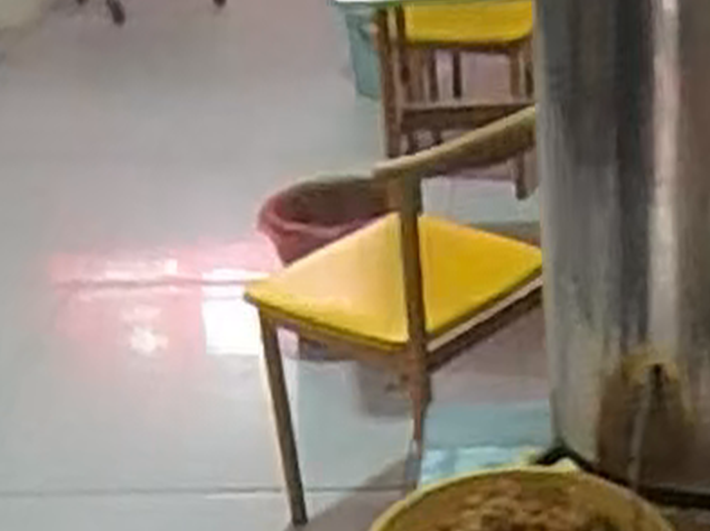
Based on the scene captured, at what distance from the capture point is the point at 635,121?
31.92 inches

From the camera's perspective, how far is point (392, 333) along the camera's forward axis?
6.668 feet

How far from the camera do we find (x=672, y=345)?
969mm

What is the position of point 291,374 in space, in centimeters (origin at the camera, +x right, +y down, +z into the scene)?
(-10.1, 17.7, 234.4)

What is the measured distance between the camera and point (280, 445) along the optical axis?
2.324 metres

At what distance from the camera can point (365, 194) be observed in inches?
109.85

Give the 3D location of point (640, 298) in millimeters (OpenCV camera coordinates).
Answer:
(188, 22, 932)

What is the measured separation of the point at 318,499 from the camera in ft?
7.755

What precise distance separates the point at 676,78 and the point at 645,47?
3.4cm

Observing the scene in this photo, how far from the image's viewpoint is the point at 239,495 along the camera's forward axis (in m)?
2.376

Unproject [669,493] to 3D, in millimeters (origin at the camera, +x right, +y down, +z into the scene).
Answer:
(196, 143, 880)

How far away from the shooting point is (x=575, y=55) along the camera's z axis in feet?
3.273

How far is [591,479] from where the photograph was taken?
886mm
